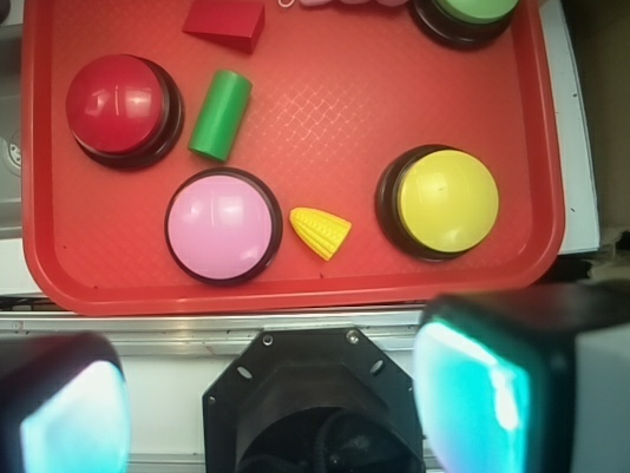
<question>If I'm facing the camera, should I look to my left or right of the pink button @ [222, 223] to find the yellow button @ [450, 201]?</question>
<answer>left</answer>
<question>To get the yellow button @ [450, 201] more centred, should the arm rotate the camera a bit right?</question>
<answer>yes</answer>
